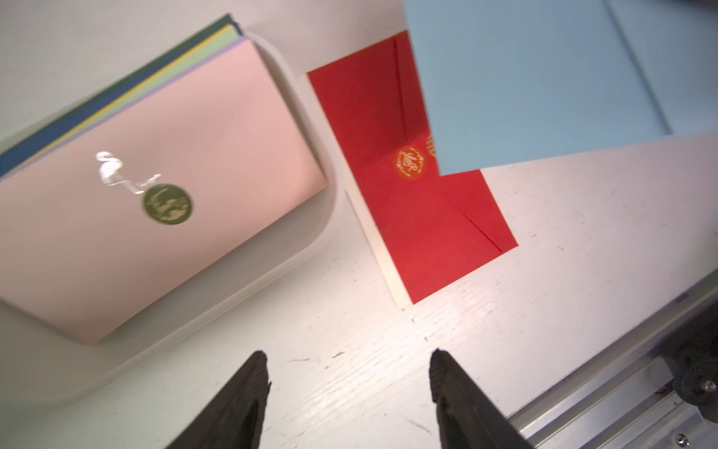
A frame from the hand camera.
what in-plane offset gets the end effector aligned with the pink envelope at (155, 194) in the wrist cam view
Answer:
Left 13.2 centimetres and up 2.8 centimetres
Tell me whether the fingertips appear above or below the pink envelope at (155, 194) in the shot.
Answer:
Below
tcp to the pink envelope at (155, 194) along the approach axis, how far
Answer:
Approx. 9.4 centimetres
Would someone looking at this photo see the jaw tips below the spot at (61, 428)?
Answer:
No
